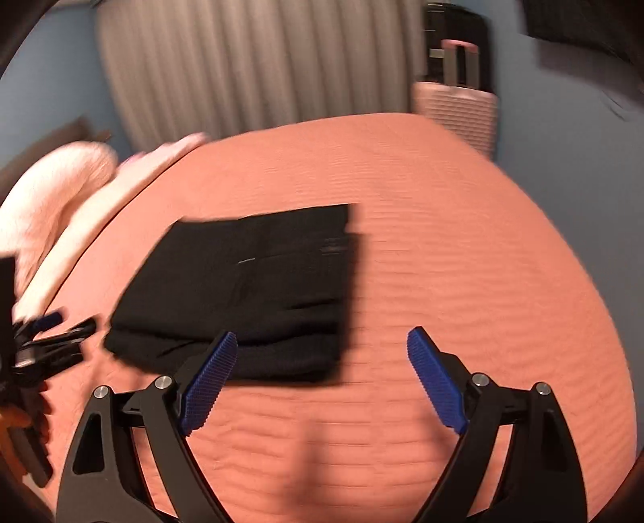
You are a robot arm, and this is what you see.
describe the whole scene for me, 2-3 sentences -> A bedroom seen through a wide-angle camera, with a folded black garment lying on a bed with a peach-orange quilted cover. Two open gripper fingers with blue ridged pads are in the foreground, and part of another dark gripper shows at the left edge. Pillows are at the left, with a grey curtain, blue-grey walls and a pink and a black suitcase at the back.
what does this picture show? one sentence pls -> An open robot gripper with blue pads over a peach-orange bed that has a folded black garment on it, in a bedroom with a curtain and suitcases behind.
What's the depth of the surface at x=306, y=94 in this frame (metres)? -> 1.277
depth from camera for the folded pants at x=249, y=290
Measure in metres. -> 0.272
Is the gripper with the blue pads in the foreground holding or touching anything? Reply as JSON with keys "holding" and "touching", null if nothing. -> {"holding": null, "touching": null}
